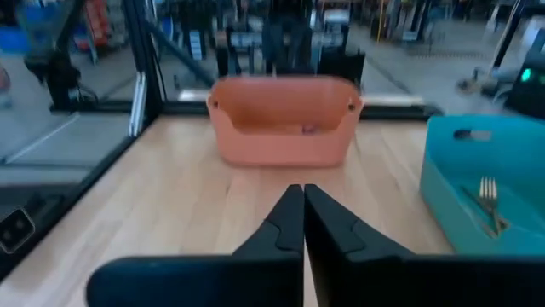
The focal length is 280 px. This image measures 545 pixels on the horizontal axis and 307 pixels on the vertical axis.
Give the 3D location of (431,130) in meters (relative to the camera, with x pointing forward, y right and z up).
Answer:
(0.427, 0.248, 0.035)

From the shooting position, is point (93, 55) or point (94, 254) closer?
point (94, 254)

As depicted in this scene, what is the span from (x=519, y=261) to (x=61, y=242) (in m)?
0.46

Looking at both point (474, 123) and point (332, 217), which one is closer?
point (332, 217)

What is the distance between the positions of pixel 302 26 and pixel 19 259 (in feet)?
1.58

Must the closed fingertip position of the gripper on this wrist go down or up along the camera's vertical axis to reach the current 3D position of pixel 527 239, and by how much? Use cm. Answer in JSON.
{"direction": "down", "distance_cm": 5.8}

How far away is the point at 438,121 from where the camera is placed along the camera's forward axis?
1.401 ft

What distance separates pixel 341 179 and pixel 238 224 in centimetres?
20.3

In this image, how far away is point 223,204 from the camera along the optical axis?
432 mm

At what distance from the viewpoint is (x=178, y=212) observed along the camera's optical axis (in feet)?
1.36

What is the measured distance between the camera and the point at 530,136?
41.8 centimetres

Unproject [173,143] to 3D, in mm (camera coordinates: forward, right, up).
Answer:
(593, -210, 20)

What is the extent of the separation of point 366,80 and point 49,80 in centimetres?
318.5

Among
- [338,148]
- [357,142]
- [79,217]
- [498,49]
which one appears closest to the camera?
[79,217]

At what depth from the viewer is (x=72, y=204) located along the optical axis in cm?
42.8

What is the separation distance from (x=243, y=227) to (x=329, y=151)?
20.6cm

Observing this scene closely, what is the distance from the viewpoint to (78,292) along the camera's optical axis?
30.5 cm

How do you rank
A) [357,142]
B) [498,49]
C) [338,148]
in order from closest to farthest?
[338,148] → [357,142] → [498,49]

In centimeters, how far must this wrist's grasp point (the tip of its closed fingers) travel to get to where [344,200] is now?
35.2

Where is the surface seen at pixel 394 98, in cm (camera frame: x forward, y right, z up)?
(78.2, 34.9, 15.4)

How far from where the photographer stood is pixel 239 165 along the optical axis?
523mm

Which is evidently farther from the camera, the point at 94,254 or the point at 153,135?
the point at 153,135

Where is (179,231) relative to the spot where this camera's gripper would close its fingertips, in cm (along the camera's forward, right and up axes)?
(27.3, -13.8, -9.0)

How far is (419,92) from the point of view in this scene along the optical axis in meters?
2.98

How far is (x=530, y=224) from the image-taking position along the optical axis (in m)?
0.39

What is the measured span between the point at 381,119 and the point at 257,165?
37.2 cm

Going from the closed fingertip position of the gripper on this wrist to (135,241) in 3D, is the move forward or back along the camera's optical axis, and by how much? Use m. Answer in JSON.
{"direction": "forward", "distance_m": 0.257}
